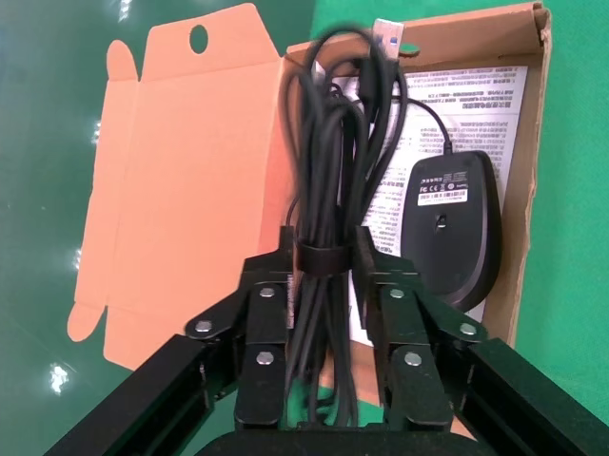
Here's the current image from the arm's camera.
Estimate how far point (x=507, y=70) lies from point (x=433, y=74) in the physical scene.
Approx. 4.2 centimeters.
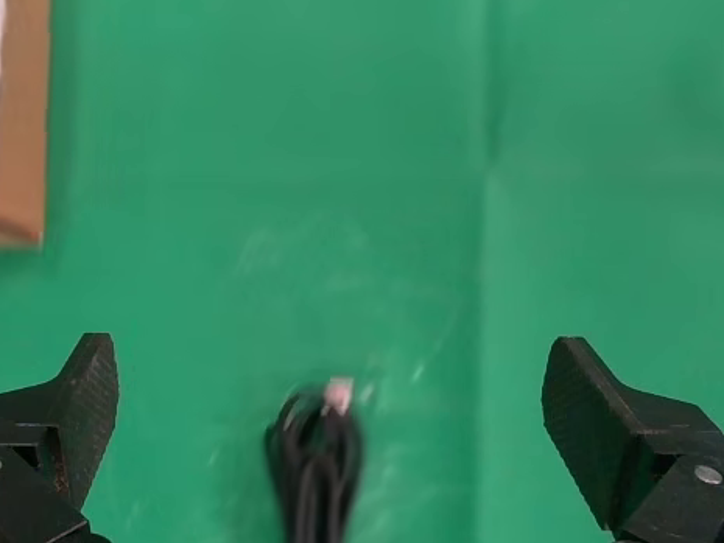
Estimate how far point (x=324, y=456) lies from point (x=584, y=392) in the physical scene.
Approx. 19.9 centimeters.
